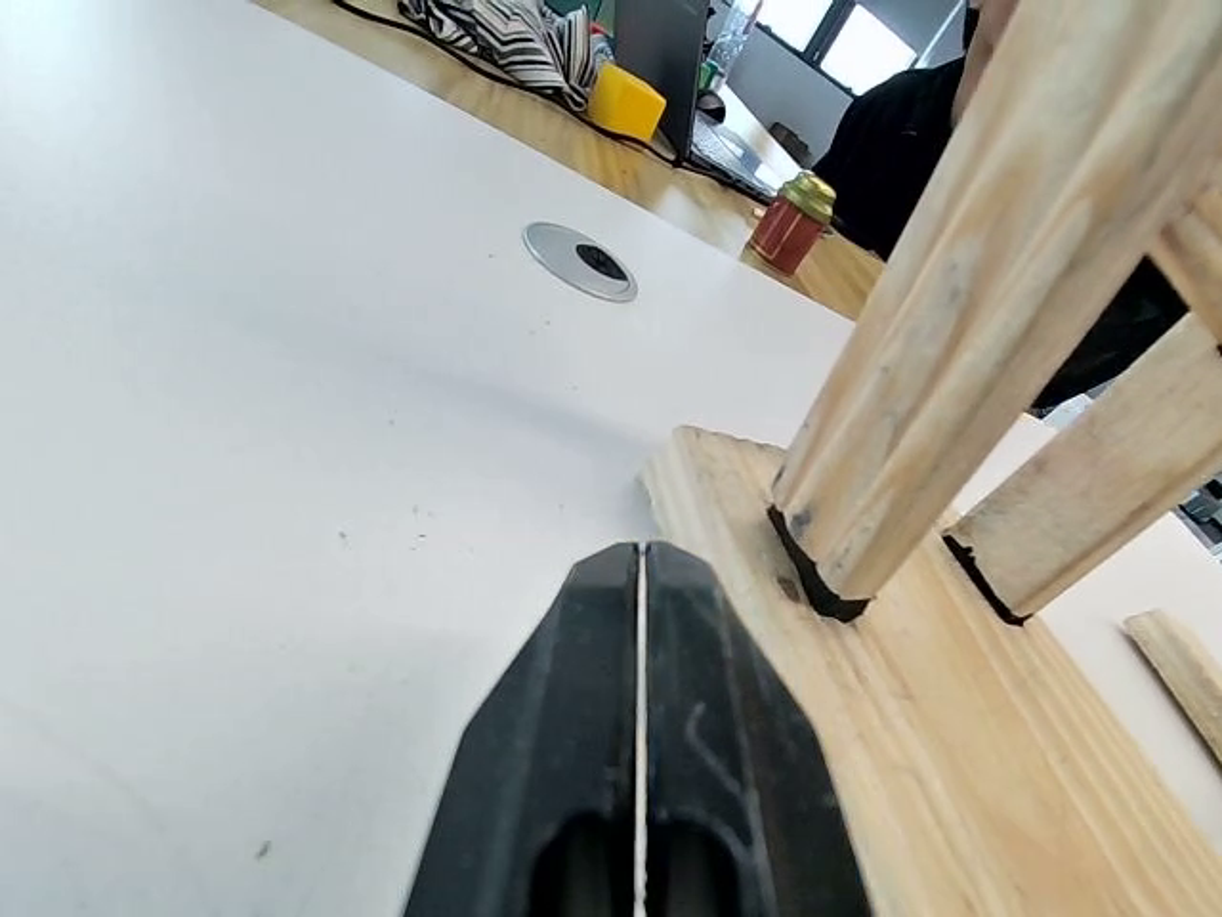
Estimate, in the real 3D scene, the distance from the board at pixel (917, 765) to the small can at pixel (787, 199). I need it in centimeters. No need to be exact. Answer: Roughly 50 cm.
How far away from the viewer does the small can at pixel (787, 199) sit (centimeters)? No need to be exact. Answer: 50 cm.
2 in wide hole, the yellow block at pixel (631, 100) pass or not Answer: no
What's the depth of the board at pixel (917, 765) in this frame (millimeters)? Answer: Approximately 120 mm.
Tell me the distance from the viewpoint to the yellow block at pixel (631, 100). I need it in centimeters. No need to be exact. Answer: Maybe 53 cm.
